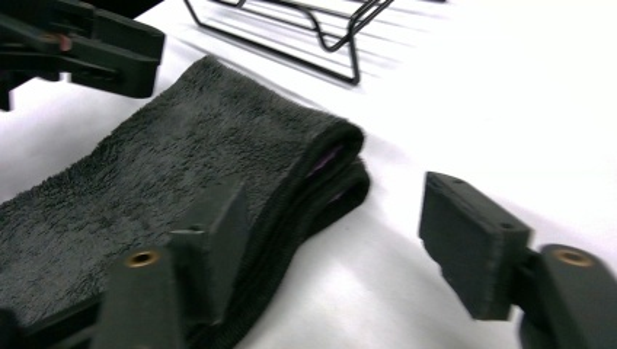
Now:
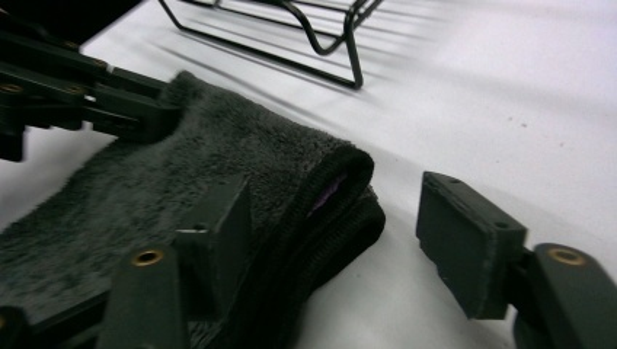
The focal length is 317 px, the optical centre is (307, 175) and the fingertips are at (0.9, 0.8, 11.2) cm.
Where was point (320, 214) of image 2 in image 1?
[320, 173]
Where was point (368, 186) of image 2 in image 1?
[358, 155]
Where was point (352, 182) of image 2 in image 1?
[346, 151]
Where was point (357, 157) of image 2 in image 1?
[351, 130]
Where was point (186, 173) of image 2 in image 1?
[208, 142]
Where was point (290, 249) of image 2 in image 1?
[293, 200]
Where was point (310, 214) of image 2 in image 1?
[311, 174]
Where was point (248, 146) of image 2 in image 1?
[261, 123]
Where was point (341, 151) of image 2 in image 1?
[340, 124]
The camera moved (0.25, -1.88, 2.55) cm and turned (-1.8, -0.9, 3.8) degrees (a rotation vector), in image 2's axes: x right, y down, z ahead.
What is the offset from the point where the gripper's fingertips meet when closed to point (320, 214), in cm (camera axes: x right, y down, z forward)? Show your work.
In image 1: (320, 173)
Lens distortion: small
With the camera's turn undone = (320, 173) rotated by (1.8, 0.9, -3.8) degrees = (325, 162)
Parallax in y = 162 - 214 = -52 px
Pixels from centre = 162 - 175 = -13 px
Depth = (focal length · move down - pixels from centre · move ahead) / parallax = (317 · (-1.88) - (-13) · 2.55) / (-52) = (-595.96 - (-33.15)) / (-52) = -562.81 / (-52) = 10.8 cm
Right of the camera = (x - centre x) · depth / focal length = (320 - 307) · 10.8 / 317 = 0.4 cm
Down from the camera = (y - centre y) · depth / focal length = (214 - 175) · 10.8 / 317 = 1.3 cm
Offset = (right, down, depth) - fingertips = (0.4, 1.3, 10.8) - (0.9, 0.8, 11.2) = (-0.5, 0.5, -0.4) cm
Between the fingers? yes
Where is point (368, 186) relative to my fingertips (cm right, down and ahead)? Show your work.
In image 1: (358, 155)
Lens distortion: small
With the camera's turn undone = (358, 155) rotated by (1.8, 0.9, -3.8) degrees = (361, 141)
Parallax in y = 141 - 186 = -45 px
Pixels from centre = 141 - 175 = -34 px
Depth = (focal length · move down - pixels from centre · move ahead) / parallax = (317 · (-1.88) - (-34) · 2.55) / (-45) = (-595.96 - (-86.7)) / (-45) = -509.26 / (-45) = 11.3 cm
Right of the camera = (x - centre x) · depth / focal length = (368 - 307) · 11.3 / 317 = 2.2 cm
Down from the camera = (y - centre y) · depth / focal length = (186 - 175) · 11.3 / 317 = 0.4 cm
Offset = (right, down, depth) - fingertips = (2.2, 0.4, 11.3) - (0.9, 0.8, 11.2) = (1.3, -0.4, 0.1) cm
Between the fingers? yes
